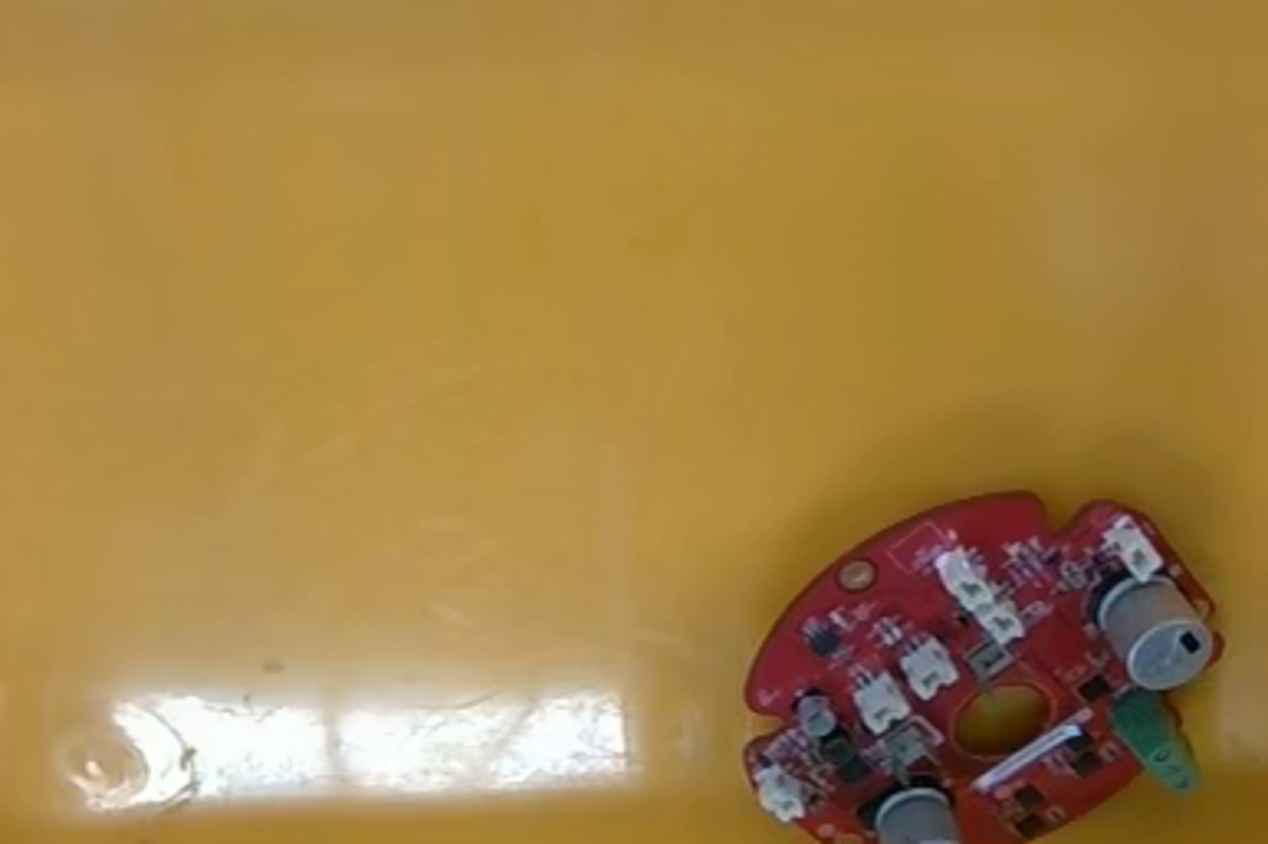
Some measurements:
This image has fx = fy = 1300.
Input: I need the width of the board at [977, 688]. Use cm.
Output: 9.3
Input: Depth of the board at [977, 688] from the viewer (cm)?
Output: 24.8
